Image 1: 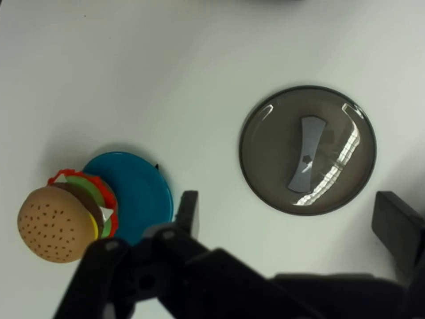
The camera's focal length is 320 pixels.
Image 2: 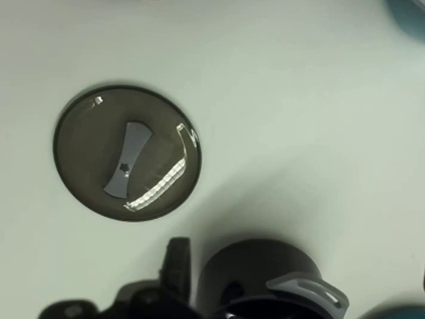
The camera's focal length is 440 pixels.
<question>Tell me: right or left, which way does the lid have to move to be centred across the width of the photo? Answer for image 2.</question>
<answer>Right.</answer>
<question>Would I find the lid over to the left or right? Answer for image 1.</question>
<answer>Right.</answer>
